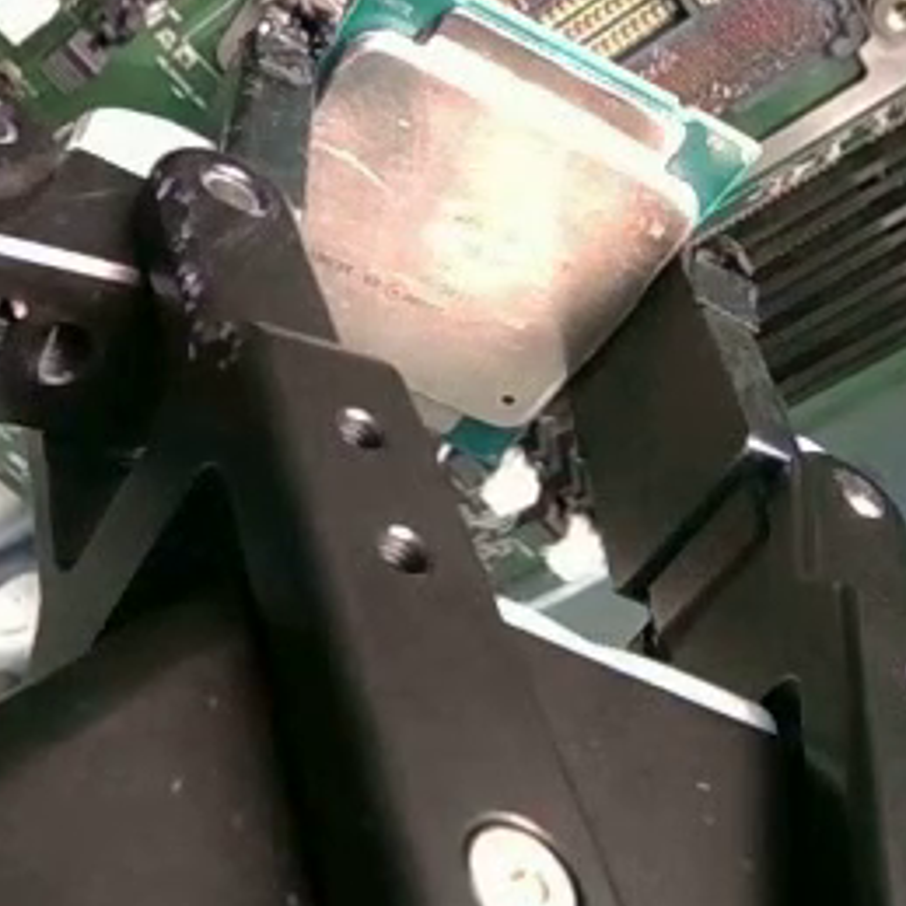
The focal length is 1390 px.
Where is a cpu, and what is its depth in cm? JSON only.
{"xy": [494, 194], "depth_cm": 14.5}
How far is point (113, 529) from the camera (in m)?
0.11
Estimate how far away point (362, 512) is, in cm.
8.2
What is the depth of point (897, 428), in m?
0.24
